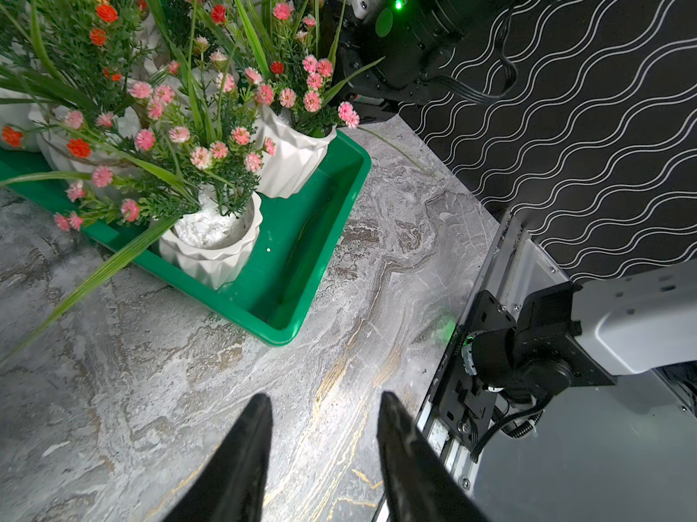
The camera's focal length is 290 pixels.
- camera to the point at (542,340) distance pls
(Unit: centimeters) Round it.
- The distance between the lens and the point at (542,340) is 30 centimeters.
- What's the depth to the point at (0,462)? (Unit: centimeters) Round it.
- The point at (0,462) lies at roughly 18 centimeters from the camera.
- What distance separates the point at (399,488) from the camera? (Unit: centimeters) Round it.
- The camera is separated from the point at (399,488) by 8 centimeters.
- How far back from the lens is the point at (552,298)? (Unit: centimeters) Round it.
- The distance between the lens and the point at (552,298) is 32 centimeters.
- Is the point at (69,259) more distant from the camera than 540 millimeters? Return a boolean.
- false
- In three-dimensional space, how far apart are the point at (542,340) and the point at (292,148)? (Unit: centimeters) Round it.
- The direct distance between the point at (542,340) and the point at (292,148) works out to 29 centimeters.
